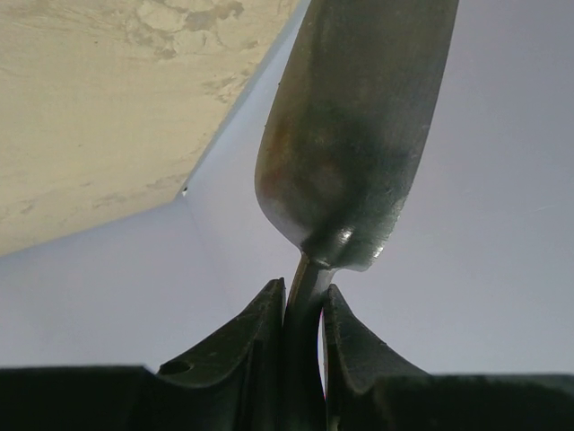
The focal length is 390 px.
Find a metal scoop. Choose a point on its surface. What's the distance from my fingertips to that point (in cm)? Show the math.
Where the fingertips would meet: pixel (303, 282), depth ~ 14.8 cm
Metal scoop: pixel (359, 87), depth ~ 10.1 cm
Forward = object depth - fingertip depth = 10.1 - 14.8 = -4.7 cm
Right of the fingertips ~ 1.7 cm
Down from the fingertips ~ -5.9 cm
Distance = sqrt(forward**2 + right**2 + down**2) = sqrt((-4.7)**2 + 1.7**2 + (-5.9)**2) = 7.7 cm
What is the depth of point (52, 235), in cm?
74.8
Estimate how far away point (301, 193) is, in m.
0.106
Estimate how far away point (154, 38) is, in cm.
29.5
